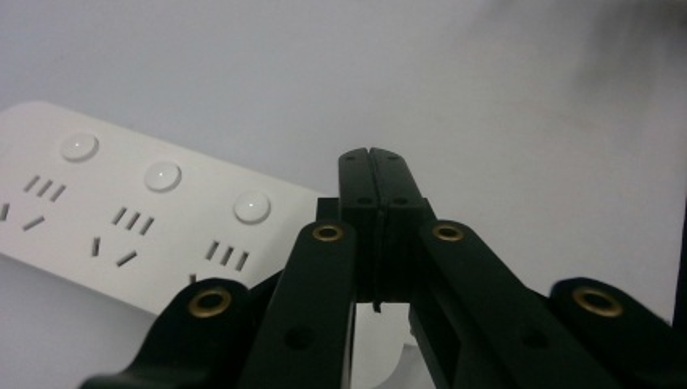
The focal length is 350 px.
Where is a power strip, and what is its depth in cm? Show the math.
Pixel: (140, 218)
Edge pixels: (113, 297), (164, 143)
Span in pixels = √((164 − 113)² + (297 − 143)²) = 162 px
Physical span ≈ 6.9 cm
Distance = focal length × physical span / span in pixels = 350 × 6.9 / 162 = 14.9 cm
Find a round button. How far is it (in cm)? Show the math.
Pixel: (251, 206)
Edge pixels: (234, 207), (269, 207)
Span in pixels = 269 − 234 = 35 px
Physical span ≈ 1.5 cm
Distance = focal length × physical span / span in pixels = 350 × 1.5 / 35 = 15.0 cm
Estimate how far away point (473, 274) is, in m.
0.064
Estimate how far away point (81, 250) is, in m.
0.135
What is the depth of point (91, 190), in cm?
14.7
